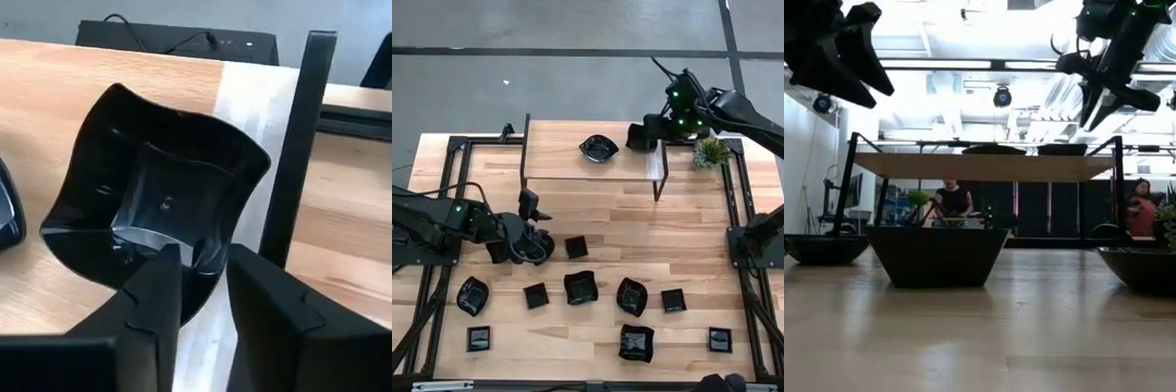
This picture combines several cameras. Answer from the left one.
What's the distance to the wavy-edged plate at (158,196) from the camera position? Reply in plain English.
Depth: 6.7in.

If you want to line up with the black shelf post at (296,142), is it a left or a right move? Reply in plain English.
Confirmed: right.

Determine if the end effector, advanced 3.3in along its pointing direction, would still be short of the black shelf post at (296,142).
nope

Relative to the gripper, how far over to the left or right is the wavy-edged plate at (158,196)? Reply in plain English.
0.7in left or so.

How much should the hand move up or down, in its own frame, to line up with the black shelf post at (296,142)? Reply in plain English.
Target offset 1.0in up.

